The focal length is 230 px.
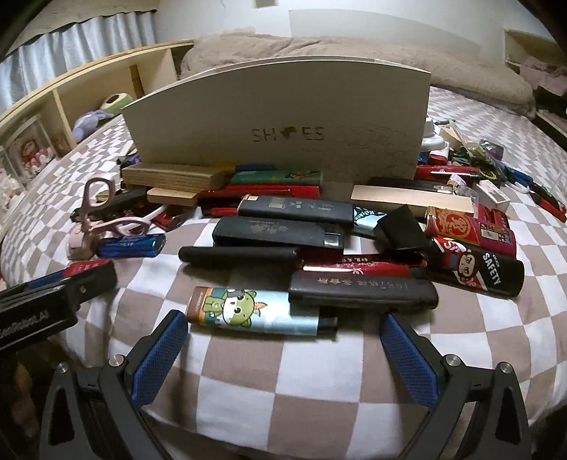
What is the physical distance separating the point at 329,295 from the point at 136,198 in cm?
20.5

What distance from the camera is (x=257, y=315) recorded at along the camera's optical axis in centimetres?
10.4

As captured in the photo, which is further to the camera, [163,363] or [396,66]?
[396,66]

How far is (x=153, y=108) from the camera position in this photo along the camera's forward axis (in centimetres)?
17.7

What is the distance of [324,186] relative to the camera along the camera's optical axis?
20.4cm

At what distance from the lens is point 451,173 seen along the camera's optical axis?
0.178 metres

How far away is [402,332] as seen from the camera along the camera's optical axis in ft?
0.261

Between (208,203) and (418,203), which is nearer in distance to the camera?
(418,203)

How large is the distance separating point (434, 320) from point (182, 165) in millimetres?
253

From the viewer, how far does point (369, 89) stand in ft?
0.468

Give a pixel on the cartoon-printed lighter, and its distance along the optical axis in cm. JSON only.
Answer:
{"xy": [254, 311], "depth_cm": 10.6}

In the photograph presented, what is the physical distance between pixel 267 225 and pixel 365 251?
6.5 cm

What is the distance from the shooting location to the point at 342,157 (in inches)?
7.57

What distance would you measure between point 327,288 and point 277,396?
0.185ft

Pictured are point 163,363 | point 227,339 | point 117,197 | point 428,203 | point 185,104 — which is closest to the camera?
point 163,363

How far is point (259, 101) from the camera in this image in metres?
0.166

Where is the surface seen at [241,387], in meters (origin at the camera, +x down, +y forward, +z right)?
(0.074, 0.087, -0.020)

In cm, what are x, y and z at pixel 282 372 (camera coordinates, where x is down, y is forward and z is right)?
(6.6, 9.1, -0.1)
